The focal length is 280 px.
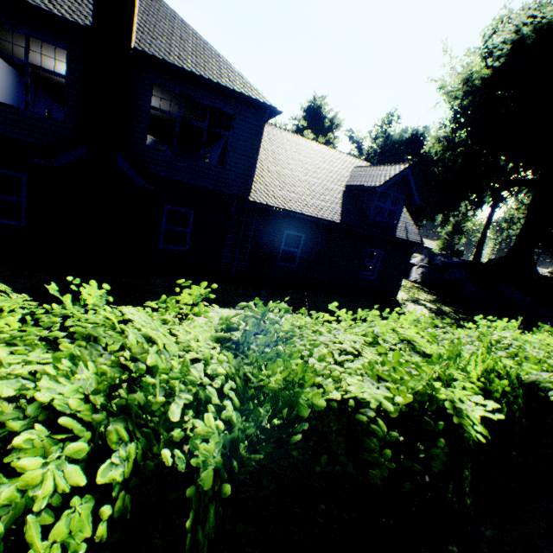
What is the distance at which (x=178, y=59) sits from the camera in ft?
30.0

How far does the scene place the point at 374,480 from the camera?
6.61 feet

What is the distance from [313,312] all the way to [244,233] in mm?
8281

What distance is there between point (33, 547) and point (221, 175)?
10.8 m

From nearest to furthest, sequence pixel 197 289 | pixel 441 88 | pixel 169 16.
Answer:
pixel 197 289 < pixel 169 16 < pixel 441 88

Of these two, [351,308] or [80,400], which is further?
[351,308]

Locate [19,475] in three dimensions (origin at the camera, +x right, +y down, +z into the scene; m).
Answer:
(-1.29, 1.00, 1.39)

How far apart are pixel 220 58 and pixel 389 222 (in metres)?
10.7

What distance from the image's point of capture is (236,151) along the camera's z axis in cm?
1056

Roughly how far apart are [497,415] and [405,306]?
1294cm

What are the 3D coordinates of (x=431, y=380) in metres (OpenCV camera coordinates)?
(1.45, 0.98, 2.59)

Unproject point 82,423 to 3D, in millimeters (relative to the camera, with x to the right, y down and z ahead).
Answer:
(-1134, 861, 1616)

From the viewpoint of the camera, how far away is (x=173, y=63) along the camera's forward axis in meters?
8.81

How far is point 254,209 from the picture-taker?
1152 centimetres

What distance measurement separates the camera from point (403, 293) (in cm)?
1789

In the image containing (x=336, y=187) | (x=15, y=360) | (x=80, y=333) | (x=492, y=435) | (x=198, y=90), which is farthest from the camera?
(x=336, y=187)

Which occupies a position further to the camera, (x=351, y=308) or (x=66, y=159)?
(x=351, y=308)

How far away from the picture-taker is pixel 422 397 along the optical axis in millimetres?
2520

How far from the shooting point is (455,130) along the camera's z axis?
3098 cm

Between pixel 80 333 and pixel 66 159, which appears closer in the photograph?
pixel 80 333

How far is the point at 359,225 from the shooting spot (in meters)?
13.7

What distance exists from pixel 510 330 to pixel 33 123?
533 inches

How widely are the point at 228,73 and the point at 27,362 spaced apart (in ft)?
38.1
